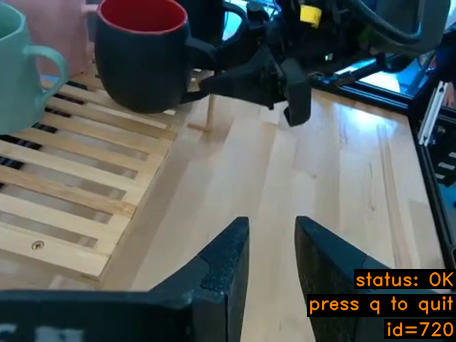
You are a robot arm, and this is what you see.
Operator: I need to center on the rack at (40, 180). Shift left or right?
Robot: left
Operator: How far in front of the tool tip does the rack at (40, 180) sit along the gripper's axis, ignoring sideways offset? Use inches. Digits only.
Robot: 6.5
